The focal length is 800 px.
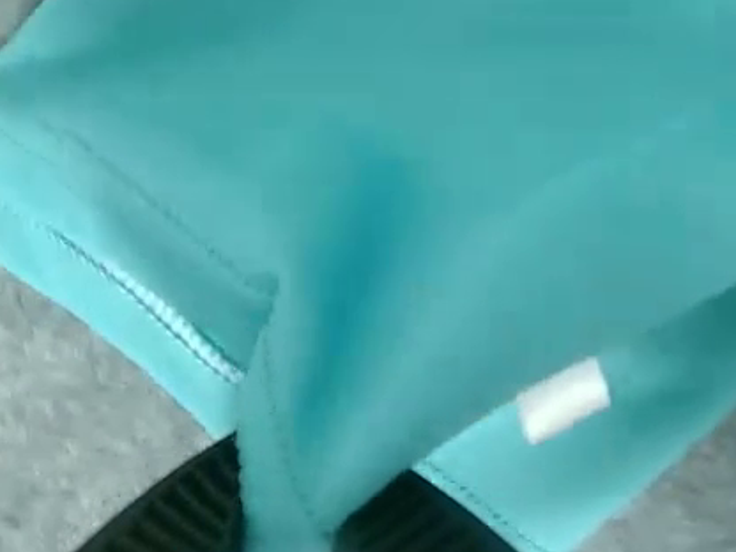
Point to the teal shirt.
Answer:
(489, 140)

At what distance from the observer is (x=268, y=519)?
11.2 cm

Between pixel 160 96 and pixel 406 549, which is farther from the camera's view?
pixel 160 96

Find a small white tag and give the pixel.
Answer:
(563,400)

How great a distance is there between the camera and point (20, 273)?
172 millimetres

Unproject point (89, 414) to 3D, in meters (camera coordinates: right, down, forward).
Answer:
(-0.068, 0.034, 0.192)

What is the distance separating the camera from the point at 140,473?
0.644 ft

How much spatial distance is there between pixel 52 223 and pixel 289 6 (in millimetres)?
64

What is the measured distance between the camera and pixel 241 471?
0.115 metres

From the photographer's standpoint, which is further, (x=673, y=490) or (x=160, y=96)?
(x=673, y=490)

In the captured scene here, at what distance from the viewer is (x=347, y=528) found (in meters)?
0.110

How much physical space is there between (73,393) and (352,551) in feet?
0.358

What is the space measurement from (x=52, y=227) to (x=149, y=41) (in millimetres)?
42

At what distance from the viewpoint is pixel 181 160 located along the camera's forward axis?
149 mm

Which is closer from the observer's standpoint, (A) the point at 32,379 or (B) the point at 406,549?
(B) the point at 406,549

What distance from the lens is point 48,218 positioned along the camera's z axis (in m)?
0.159

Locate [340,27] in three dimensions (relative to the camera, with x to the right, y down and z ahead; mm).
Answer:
(-5, -45, 147)

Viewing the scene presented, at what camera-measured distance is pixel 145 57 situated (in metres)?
0.150
